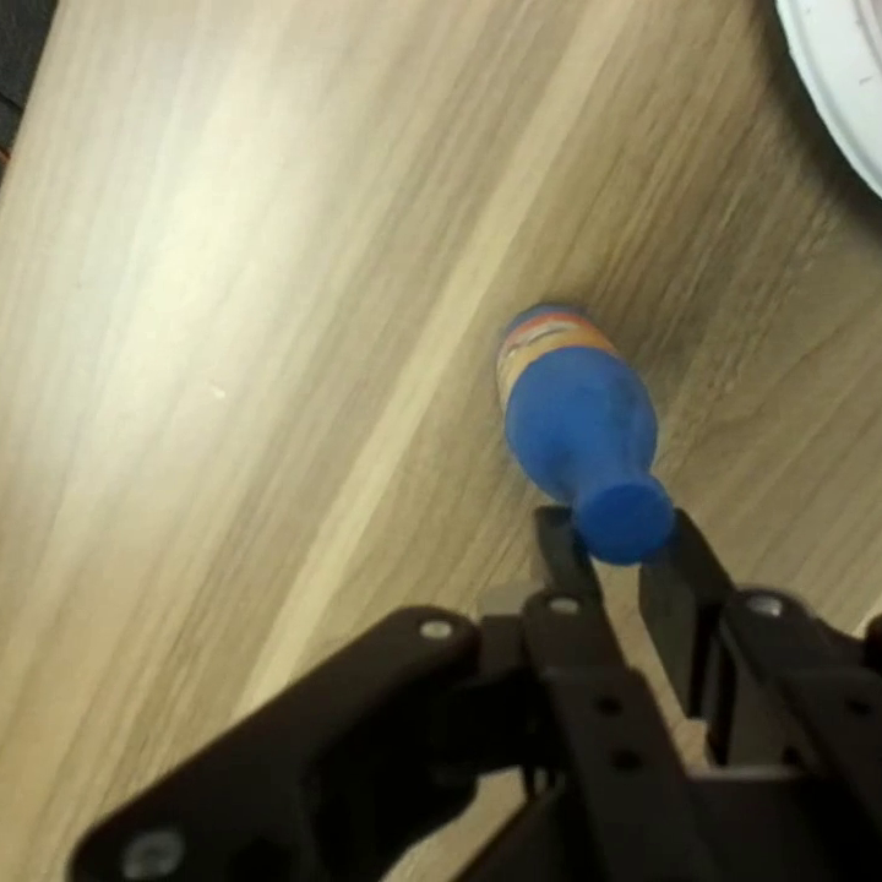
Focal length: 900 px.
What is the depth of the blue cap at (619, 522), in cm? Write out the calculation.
Actual size ≈ 1.6 cm
Edge pixels: (578, 532), (673, 511)
Size in pixels = √((673 − 578)² + (532 − 511)²) = 97 px
Depth = focal length × actual size / size in pixels = 900 × 1.6 / 97 = 14.8 cm
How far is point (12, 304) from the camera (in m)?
0.253
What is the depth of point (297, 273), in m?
0.248
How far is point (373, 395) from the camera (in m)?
0.259
